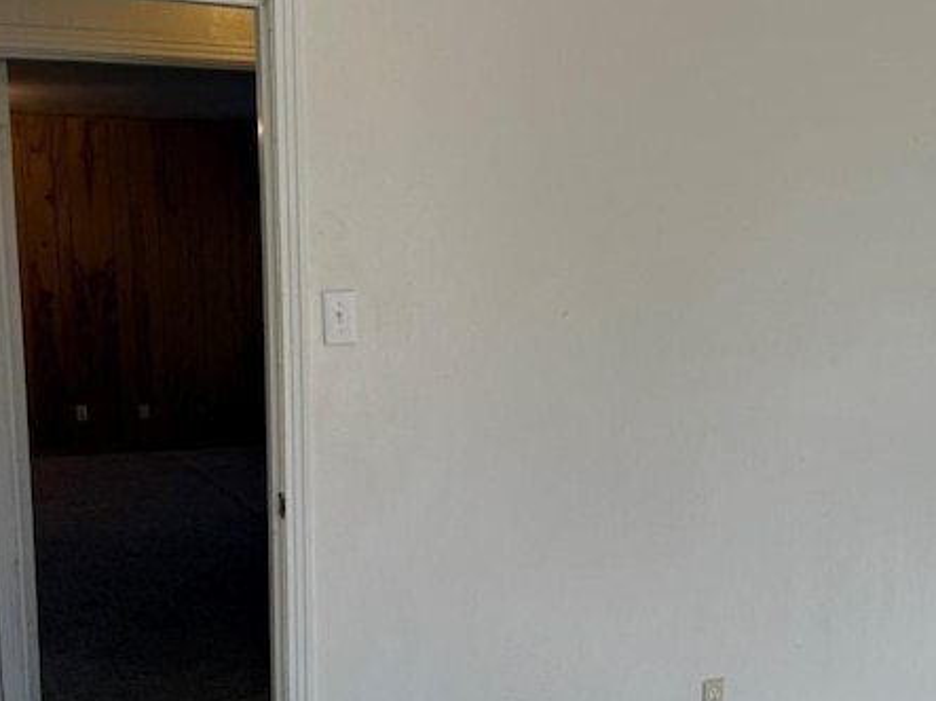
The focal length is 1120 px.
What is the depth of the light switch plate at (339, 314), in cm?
239.8
